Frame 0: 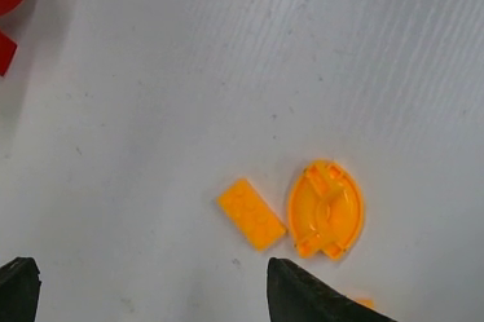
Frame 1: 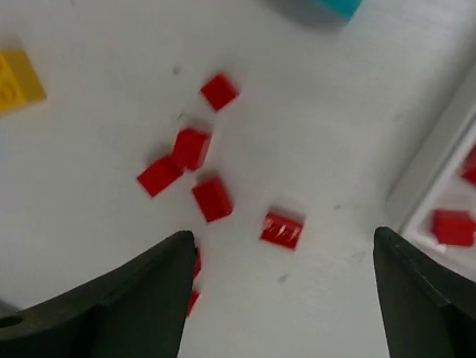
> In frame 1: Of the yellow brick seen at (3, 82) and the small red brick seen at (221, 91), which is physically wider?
The yellow brick.
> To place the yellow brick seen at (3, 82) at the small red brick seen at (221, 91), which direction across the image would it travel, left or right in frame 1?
Right.
